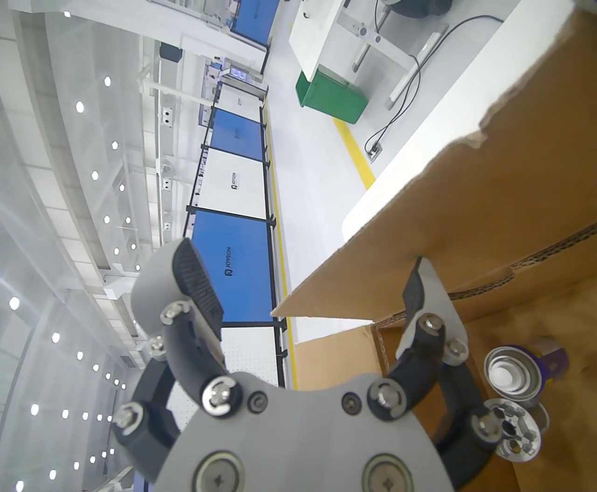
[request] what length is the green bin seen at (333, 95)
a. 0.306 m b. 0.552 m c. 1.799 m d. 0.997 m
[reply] b
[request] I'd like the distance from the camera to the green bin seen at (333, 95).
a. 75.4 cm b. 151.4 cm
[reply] b
